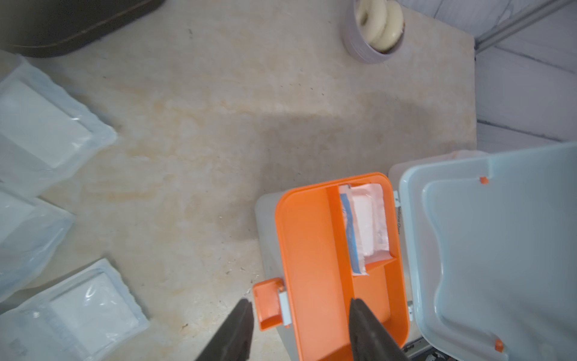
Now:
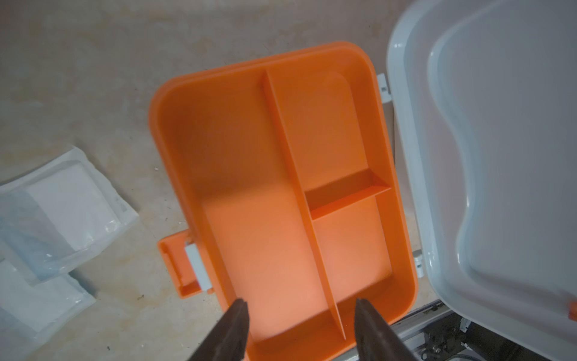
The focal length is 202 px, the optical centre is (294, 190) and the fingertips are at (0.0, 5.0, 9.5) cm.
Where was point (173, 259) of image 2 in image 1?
[260, 301]
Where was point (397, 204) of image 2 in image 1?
[400, 269]
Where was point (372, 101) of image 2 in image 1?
[390, 206]
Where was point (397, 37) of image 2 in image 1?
[405, 177]
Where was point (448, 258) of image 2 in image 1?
[428, 308]
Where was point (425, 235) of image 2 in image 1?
[415, 291]
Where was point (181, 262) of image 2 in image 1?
[266, 303]
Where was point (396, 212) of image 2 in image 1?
[399, 274]
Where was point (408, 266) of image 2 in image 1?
[404, 311]
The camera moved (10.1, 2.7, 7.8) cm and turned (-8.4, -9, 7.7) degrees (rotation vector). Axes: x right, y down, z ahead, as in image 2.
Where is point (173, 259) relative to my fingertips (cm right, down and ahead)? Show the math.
Same point in image 1: (260, 301)
Lens distortion: small
Without the rotation = (260, 301) rotated by (8.4, 9, -7.7) degrees = (305, 266)
Shift in x = 305 - 173 = 132 px
Pixels from centre = 305 - 294 = 11 px
Depth = (focal length * move right - pixels from centre * move ahead) / shift = (202 * 10.1 - 11 * 7.8) / 132 = (2040.2 - 85.8) / 132 = 1954.4 / 132 = 14.8 cm
Right of the camera ≈ -8.9 cm
Down from the camera ≈ 4.7 cm
From the fingertips = (right, down, depth) - fingertips = (-8.9, 4.7, 14.8) - (0.0, 5.0, 9.5) = (-8.9, -0.3, 5.3) cm
Would the fingertips close on that exact spot? no
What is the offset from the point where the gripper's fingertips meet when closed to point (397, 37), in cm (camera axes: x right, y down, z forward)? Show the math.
Same point in image 1: (405, 177)
Lens distortion: small, but non-square pixels can throw off triangulation
Depth ≈ 12.8 cm
Right of the camera ≈ 6.5 cm
Down from the camera ≈ -9.1 cm
From the fingertips = (right, down, depth) - fingertips = (6.5, -9.1, 12.8) - (0.0, 5.0, 9.5) = (6.5, -14.1, 3.3) cm
Would the fingertips close on that exact spot? no
